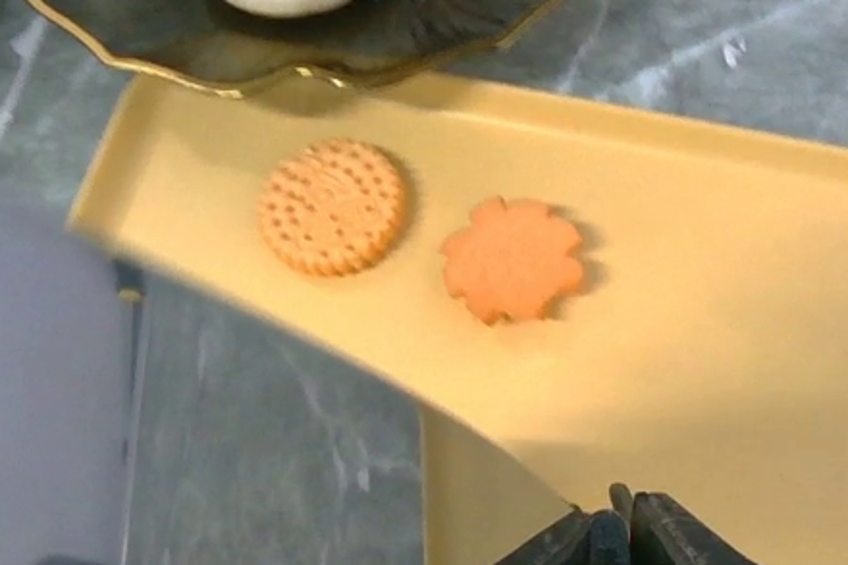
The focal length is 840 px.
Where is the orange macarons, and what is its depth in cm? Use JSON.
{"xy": [332, 205], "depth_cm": 27.4}
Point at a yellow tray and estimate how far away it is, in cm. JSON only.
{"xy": [843, 332], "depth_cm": 26.4}
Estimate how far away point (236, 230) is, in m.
0.285
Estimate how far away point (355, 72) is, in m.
0.265
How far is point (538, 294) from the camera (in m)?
0.259
